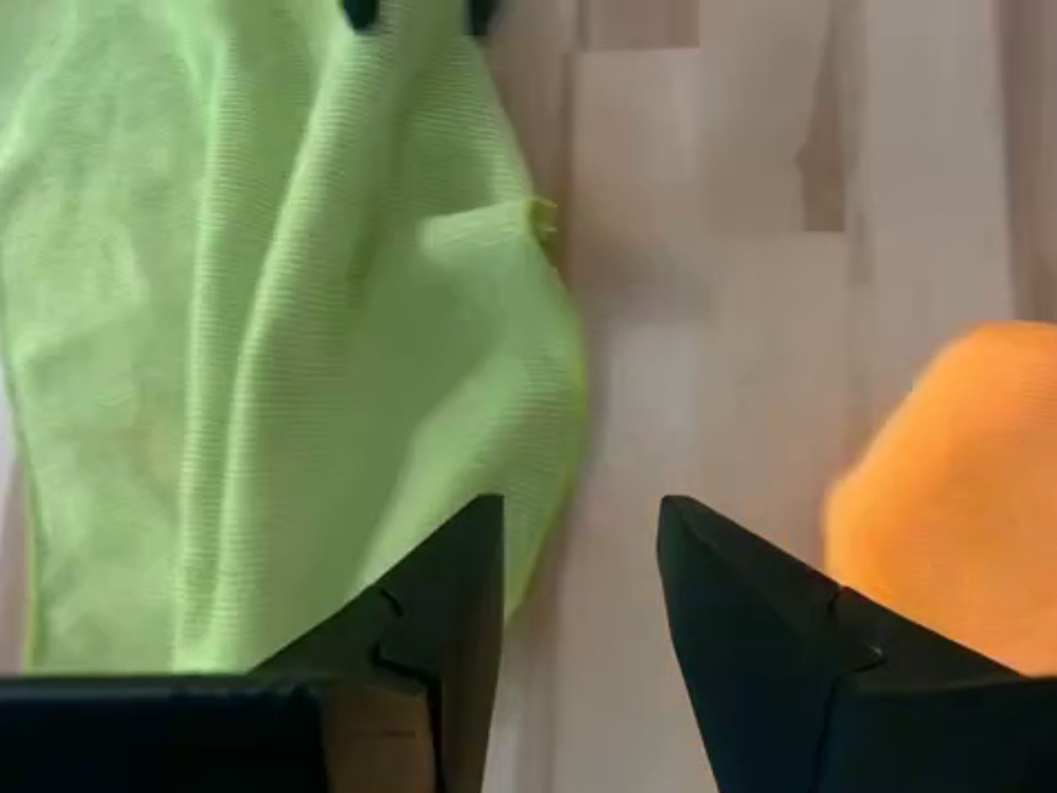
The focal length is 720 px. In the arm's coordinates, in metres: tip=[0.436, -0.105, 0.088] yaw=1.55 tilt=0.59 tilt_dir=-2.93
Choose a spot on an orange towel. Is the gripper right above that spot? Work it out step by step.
Orange towel: at (1033, 503)
Going straight down, the gripper lands at: (618, 548)
Offset right in the image ≈ 0.093 m
Offset up in the image ≈ 0.008 m
Image right, in the arm's axes = (cos(yaw), sin(yaw)) = (cos(1.55), sin(1.55)) = (0.021, 1.000)
Image up, in the arm's axes = (-sin(yaw), cos(yaw)) = (-1.000, 0.021)
Move = offset right × image right + offset up × image up = 0.093 × (0.021, 1.000) + 0.008 × (-1.000, 0.021) = (-0.006, 0.093) m
Goal = tip + move = (0.436, -0.105) + (-0.006, 0.093) = (0.430, -0.012) m
Length of the move = √((-0.006)² + 0.093²) = 0.093 m
Lined up (within 0.02 m)? 0.093 ≥ 0.02, so no
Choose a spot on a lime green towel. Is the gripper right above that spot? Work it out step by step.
Lime green towel: at (292, 334)
Going straight down, the gripper lands at: (618, 548)
Offset right in the image ≈ -0.093 m
Offset up in the image ≈ 0.063 m
Image right, in the arm's axes = (cos(yaw), sin(yaw)) = (cos(1.55), sin(1.55)) = (0.021, 1.000)
Image up, in the arm's axes = (-sin(yaw), cos(yaw)) = (-1.000, 0.021)
Move = offset right × image right + offset up × image up = -0.093 × (0.021, 1.000) + 0.063 × (-1.000, 0.021) = (-0.065, -0.092) m
Goal = tip + move = (0.436, -0.105) + (-0.065, -0.092) = (0.371, -0.197) m
Length of the move = √((-0.065)² + (-0.092)²) = 0.113 m
Lined up (within 0.02 m)? 0.113 ≥ 0.02, so no
